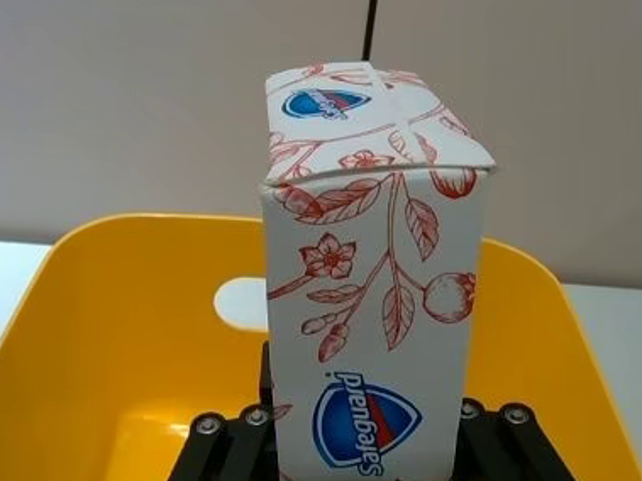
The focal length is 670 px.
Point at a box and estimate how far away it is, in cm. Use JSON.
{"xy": [368, 304], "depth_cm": 11.5}
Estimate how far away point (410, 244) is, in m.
0.11
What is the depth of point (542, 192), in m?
0.43
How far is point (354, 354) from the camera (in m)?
0.12
